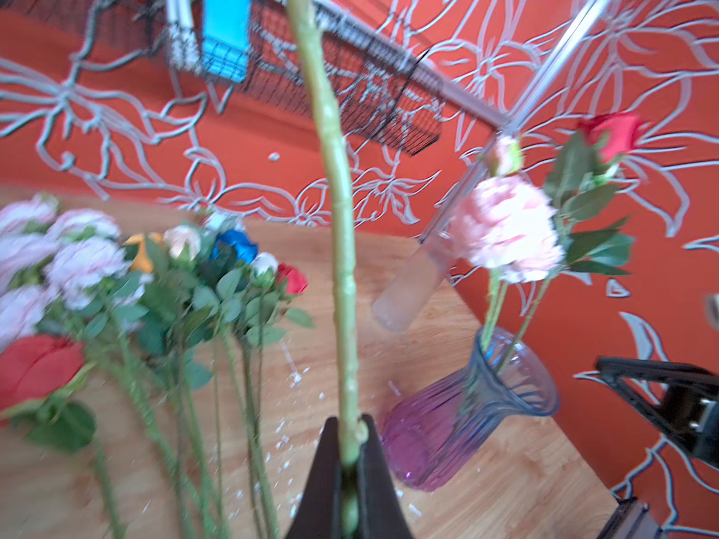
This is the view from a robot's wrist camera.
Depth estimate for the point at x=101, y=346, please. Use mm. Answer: 335
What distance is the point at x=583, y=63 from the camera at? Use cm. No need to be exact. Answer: 71
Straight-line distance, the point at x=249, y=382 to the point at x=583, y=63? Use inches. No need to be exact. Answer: 37
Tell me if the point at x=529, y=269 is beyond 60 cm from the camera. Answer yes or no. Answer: No.
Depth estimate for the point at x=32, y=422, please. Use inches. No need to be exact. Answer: 10
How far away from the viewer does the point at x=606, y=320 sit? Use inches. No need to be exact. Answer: 26
